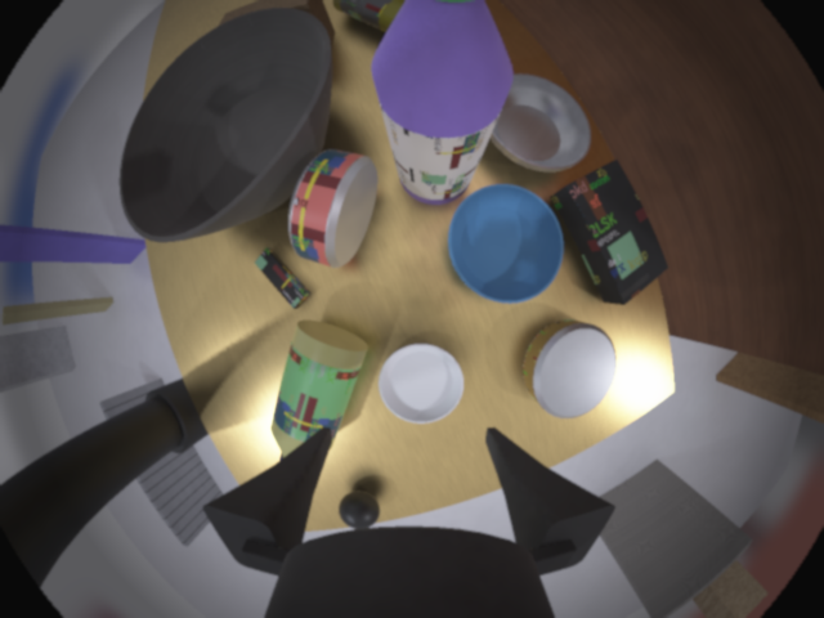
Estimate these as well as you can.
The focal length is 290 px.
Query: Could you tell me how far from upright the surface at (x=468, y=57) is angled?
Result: Approx. 26°
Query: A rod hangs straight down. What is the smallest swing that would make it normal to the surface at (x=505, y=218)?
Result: Approx. 0°
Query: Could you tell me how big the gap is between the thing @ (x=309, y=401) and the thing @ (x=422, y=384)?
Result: Approx. 2 cm
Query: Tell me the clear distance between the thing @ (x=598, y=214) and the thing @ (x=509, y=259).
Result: Approx. 2 cm
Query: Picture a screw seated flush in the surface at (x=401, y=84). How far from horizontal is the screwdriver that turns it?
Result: Approx. 26°
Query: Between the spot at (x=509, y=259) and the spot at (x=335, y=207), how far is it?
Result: Approx. 15 cm
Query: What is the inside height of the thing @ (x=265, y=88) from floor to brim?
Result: Approx. 9 cm
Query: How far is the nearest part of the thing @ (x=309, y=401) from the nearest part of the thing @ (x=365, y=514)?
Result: Approx. 5 cm
